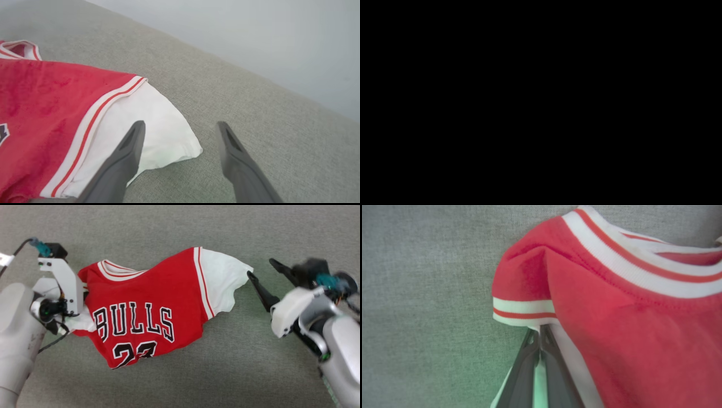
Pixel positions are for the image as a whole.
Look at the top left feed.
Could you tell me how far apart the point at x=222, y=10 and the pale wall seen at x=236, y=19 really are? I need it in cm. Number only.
4.0
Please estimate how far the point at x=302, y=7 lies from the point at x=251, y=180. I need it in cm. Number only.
39.6
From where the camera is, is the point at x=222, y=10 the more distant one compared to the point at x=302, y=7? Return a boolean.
True
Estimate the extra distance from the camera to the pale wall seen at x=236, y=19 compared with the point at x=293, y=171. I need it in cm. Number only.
22.9
